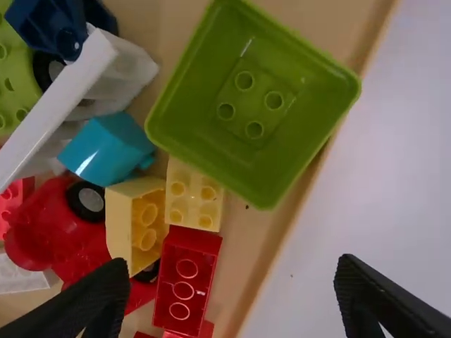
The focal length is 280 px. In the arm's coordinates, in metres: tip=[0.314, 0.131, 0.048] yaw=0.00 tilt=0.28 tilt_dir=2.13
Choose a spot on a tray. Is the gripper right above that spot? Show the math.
Tray: at (254, 249)
Going straight down, the gripper lands at: (251, 200)
Offset right in the image ≈ 0.002 m
Offset up in the image ≈ -0.034 m
Image right, in the arm's axes = (cos(yaw), sin(yaw)) = (cos(0.00), sin(0.00)) = (1.000, 0.000)
Image up, in the arm's axes = (-sin(yaw), cos(yaw)) = (0.000, 1.000)
Move = offset right * image right + offset up * image up = 0.002 * (1.000, 0.000) + (-0.034) * (0.000, 1.000) = (0.002, -0.034) m
Target = tip + move = (0.314, 0.131) + (0.002, -0.034) = (0.316, 0.097) m
Distance to move = sqrt(0.002^2 + (-0.034)^2) = 0.034 m
Lined up (within 0.02 m)? 0.034 >= 0.02, so no
